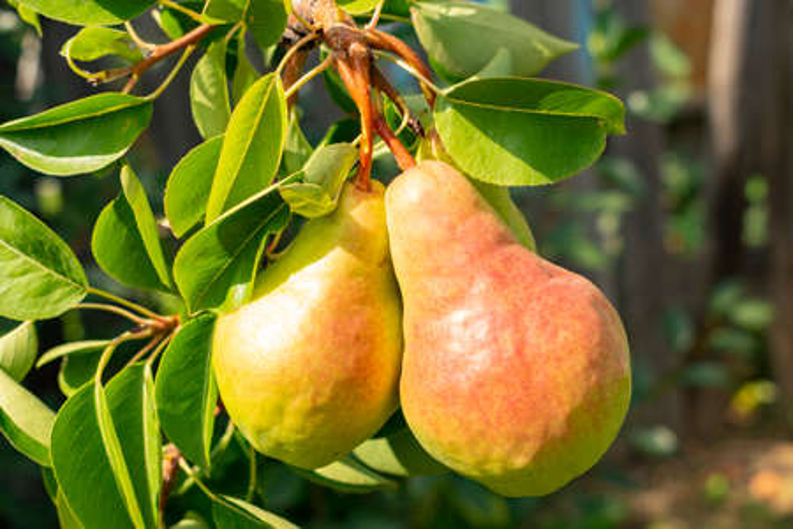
Q1. Tell me how far it is between the green leaf at (526, 129) and pixel (577, 131). (in millimeters)
A1. About 15 millimetres.

Q2. Estimate how far the fruit cluster at (425, 344) lies from the ripe pear at (499, 342) in the physical scene. (in millimeters)
A2. About 23 millimetres.

Q3. please estimate depth for the fruit cluster at (425, 344)
(in millimeters)
A3. About 359 millimetres.

Q4. What's the spatial distance between pixel (559, 374) and pixel (462, 131)? (in millimeters)
A4. About 81 millimetres.

Q5. 840 millimetres — is the ripe pear at (499, 342) closer than that to the camera?
A5. Yes.

